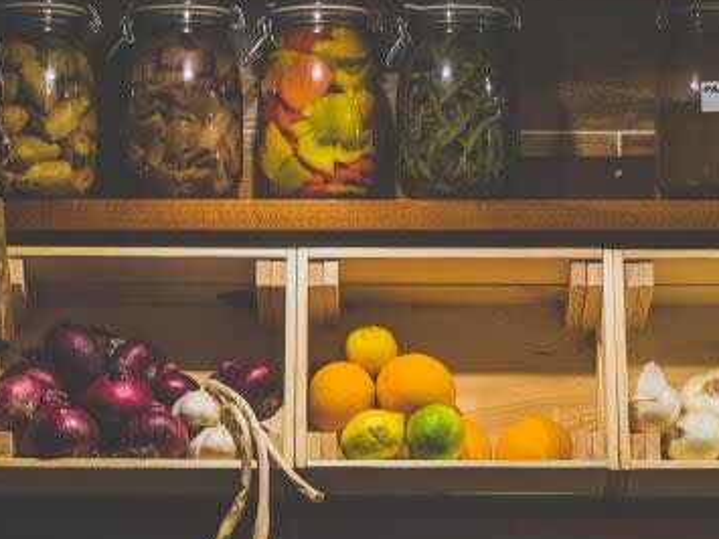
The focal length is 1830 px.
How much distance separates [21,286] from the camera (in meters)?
2.74

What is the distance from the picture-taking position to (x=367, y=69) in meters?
2.76

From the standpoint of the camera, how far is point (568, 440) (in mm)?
2677

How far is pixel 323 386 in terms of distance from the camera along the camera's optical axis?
272 centimetres

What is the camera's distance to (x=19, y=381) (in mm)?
2676

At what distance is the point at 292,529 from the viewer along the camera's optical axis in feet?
8.71

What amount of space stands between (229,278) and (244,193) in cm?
23

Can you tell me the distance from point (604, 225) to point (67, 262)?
2.60ft

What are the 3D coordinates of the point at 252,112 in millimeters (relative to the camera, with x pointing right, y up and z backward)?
(-175, 256, -2995)

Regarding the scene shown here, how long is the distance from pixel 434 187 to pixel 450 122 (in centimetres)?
10

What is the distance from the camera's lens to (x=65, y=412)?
262cm

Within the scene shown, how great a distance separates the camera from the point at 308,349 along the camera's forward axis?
9.34 ft

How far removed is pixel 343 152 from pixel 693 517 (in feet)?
2.45

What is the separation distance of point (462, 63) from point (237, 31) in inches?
18.0

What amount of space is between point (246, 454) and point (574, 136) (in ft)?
2.64

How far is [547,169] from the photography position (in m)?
2.96

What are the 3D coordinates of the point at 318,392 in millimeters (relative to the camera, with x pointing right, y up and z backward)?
(-60, -183, -2722)

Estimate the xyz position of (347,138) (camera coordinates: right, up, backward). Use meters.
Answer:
(-0.02, 0.19, -2.72)
